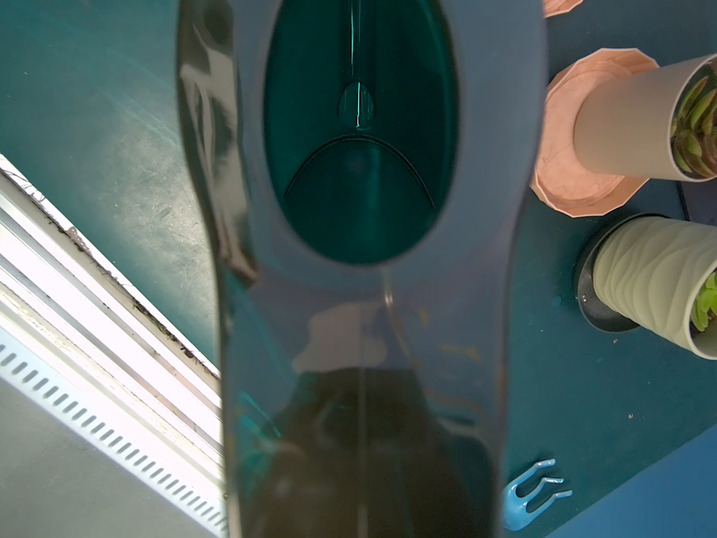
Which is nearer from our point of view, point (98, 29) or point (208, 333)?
point (98, 29)

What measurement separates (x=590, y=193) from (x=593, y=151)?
0.05 m

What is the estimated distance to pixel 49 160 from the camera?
0.744 ft

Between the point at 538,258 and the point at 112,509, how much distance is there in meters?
0.55

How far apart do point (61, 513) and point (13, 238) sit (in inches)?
11.45

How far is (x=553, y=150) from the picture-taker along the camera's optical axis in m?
0.30

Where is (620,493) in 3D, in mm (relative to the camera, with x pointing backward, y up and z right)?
(-493, -321, 401)

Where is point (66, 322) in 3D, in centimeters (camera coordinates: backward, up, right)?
(-27.0, -4.6, -27.0)

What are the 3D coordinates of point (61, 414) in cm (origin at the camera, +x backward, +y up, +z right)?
(-29.7, -13.5, -29.7)

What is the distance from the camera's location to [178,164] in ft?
0.80

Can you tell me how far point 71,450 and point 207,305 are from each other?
0.688 ft

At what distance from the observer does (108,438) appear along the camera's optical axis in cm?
31.4

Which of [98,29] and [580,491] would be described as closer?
[98,29]

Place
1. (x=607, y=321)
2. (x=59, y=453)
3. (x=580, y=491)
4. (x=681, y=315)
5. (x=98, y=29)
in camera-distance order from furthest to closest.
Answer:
(x=580, y=491) > (x=607, y=321) > (x=59, y=453) > (x=681, y=315) > (x=98, y=29)

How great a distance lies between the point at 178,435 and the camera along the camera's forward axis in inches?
12.94

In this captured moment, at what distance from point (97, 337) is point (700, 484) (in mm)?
772

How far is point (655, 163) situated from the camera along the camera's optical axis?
24.6 cm

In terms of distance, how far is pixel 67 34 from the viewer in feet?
0.67

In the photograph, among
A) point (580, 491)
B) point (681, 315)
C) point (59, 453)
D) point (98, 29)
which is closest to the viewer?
point (98, 29)

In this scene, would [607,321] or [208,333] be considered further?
[607,321]

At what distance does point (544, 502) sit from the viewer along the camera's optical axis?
463 mm

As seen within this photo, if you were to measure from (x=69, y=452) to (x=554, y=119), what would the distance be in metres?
0.58

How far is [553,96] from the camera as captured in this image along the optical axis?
0.28 metres
